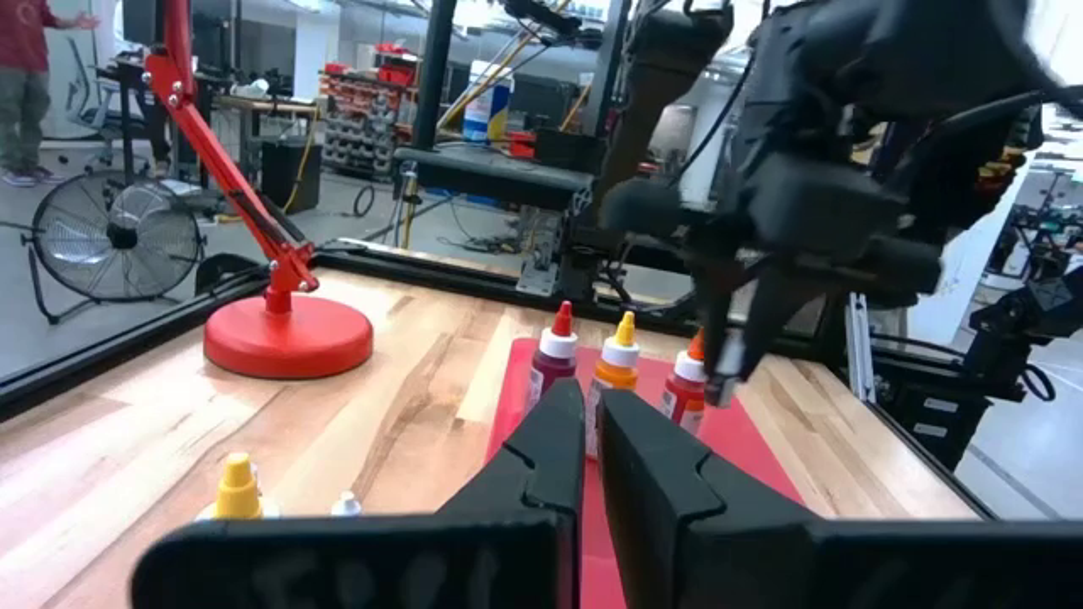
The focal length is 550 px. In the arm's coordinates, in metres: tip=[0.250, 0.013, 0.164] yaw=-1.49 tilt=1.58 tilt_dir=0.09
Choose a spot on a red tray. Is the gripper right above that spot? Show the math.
Red tray: at (731, 437)
Going straight down, the gripper lands: below the image
Gap right in the image ~ 0.180 m
Gap up in the image ~ 0.308 m
Image right, in the arm's axes = (cos(yaw), sin(yaw)) = (cos(-1.49), sin(-1.49)) = (0.081, -0.997)
Image up, in the arm's axes = (-sin(yaw), cos(yaw)) = (0.997, 0.081)
Move = gap right * image right + gap up * image up = 0.180 * (0.081, -0.997) + 0.308 * (0.997, 0.081) = (0.322, -0.155) m
Target = tip + move = (0.250, 0.013) + (0.322, -0.155) = (0.572, -0.142) m
Length of the move = sqrt(0.322**2 + (-0.155)**2) = 0.357 m
Lined up (within 0.02 m)? 0.357 >= 0.02, so no
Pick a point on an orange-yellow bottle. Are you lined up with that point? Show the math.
Orange-yellow bottle: at (615, 371)
Going straight down, the gripper lands: below the image
Gap right in the image ~ 0.063 m
Gap up in the image ~ 0.286 m
Image right, in the arm's axes = (cos(yaw), sin(yaw)) = (cos(-1.49), sin(-1.49)) = (0.081, -0.997)
Image up, in the arm's axes = (-sin(yaw), cos(yaw)) = (0.997, 0.081)
Move = gap right * image right + gap up * image up = 0.063 * (0.081, -0.997) + 0.286 * (0.997, 0.081) = (0.290, -0.040) m
Target = tip + move = (0.250, 0.013) + (0.290, -0.040) = (0.540, -0.027) m
Length of the move = sqrt(0.290**2 + (-0.040)**2) = 0.293 m
Lined up (within 0.02 m)? 0.293 >= 0.02, so no
